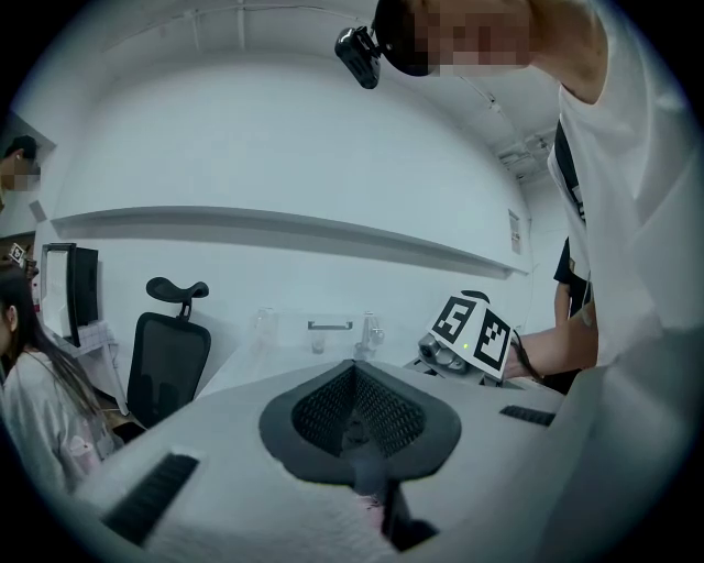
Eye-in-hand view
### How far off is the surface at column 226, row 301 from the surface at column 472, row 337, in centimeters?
I get 104.9 cm.

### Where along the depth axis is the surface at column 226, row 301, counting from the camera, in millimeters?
800 mm.

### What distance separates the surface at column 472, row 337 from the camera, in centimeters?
It's about 14.1 cm away.

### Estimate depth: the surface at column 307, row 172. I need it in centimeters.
78.0 cm.

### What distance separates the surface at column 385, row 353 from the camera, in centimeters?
The depth is 93.7 cm.

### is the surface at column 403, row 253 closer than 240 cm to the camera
yes

